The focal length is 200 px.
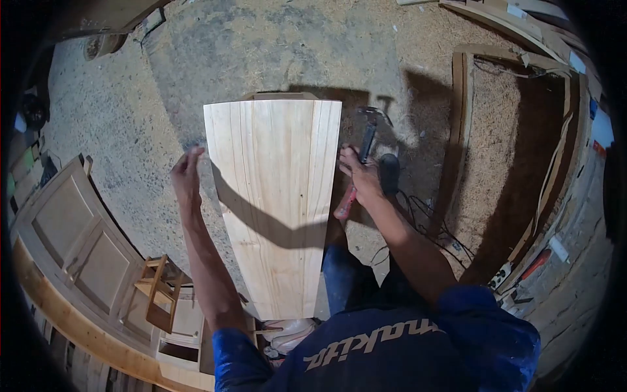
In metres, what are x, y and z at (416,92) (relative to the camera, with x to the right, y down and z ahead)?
(0.511, -0.498, 0.813)

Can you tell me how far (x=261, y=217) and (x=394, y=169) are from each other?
72.2cm

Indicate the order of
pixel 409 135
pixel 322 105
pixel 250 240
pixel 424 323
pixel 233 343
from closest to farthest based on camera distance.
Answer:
pixel 424 323 < pixel 233 343 < pixel 322 105 < pixel 250 240 < pixel 409 135

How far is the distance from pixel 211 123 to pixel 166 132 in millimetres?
654

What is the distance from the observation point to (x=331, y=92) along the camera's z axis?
2.580 ft

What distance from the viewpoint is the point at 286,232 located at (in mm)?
581

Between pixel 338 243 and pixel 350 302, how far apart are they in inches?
10.35

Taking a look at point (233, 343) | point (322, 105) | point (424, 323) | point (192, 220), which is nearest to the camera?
point (424, 323)

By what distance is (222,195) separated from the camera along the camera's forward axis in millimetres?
485

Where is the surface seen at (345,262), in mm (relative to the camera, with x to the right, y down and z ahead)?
(110, 243, 662)

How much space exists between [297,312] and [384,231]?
810 millimetres

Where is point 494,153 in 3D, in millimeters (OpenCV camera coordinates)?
(1027, -221, 770)

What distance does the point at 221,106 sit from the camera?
0.366 m

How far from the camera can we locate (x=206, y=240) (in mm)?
363

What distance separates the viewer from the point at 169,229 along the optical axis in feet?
3.529

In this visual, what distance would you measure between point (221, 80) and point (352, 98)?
1.891 ft

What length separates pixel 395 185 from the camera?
3.273 ft

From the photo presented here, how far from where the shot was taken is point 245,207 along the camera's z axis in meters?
0.513

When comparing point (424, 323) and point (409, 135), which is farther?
point (409, 135)

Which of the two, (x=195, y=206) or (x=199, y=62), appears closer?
(x=195, y=206)

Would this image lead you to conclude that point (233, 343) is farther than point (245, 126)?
No

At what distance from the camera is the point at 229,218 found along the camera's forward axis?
0.528m

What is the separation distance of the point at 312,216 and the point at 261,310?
0.695 meters
